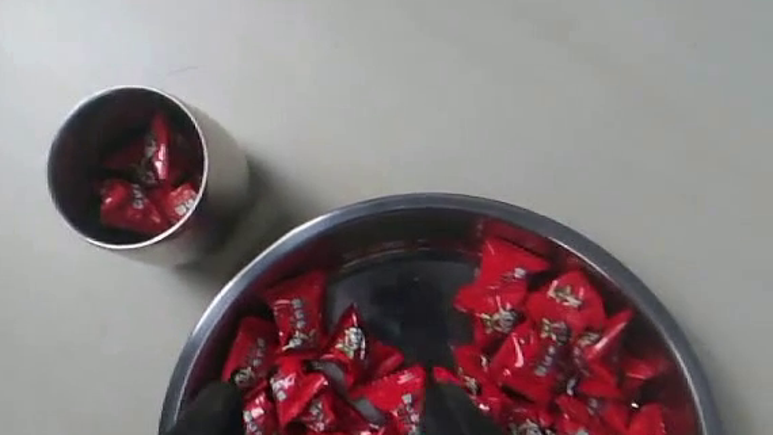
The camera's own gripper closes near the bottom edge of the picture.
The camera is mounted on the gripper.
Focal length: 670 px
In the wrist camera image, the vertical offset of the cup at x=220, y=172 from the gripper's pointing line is 0.007 m up.
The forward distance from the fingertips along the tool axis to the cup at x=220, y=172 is 0.165 m.
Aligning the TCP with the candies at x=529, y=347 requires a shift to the right.
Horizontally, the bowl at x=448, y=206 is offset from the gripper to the right.
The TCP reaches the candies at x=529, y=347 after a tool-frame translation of 0.083 m right, 0.063 m down and 0.146 m forward.
